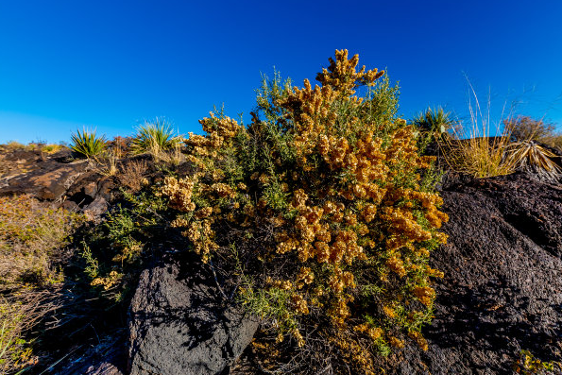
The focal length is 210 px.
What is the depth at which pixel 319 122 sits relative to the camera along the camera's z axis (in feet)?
10.7

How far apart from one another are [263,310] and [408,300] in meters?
1.79

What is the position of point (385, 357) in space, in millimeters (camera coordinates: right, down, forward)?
(1218, 1971, 2437)

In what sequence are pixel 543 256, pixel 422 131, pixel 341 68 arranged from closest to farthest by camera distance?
pixel 543 256 < pixel 341 68 < pixel 422 131

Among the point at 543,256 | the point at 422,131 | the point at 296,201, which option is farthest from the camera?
the point at 422,131

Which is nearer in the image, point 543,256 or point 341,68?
point 543,256

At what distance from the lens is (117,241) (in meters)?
3.38

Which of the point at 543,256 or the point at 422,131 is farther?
the point at 422,131

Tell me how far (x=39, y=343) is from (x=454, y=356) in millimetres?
6015

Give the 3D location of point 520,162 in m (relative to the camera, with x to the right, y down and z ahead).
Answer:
(5.15, -0.53, 4.48)

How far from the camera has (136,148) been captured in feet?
31.0

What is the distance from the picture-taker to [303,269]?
7.43 ft

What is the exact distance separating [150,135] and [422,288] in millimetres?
10306

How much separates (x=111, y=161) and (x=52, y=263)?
179 inches

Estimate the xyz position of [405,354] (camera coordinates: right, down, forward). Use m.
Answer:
(1.44, 1.93, 2.42)

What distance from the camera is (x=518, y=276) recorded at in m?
2.74

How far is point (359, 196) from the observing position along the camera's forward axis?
2.47 metres

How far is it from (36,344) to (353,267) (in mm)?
5171

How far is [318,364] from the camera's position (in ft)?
8.28

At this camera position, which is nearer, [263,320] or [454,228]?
[263,320]

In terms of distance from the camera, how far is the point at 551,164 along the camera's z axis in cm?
441

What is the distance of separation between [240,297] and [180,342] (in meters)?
0.89

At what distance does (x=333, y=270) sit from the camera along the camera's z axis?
7.52 ft
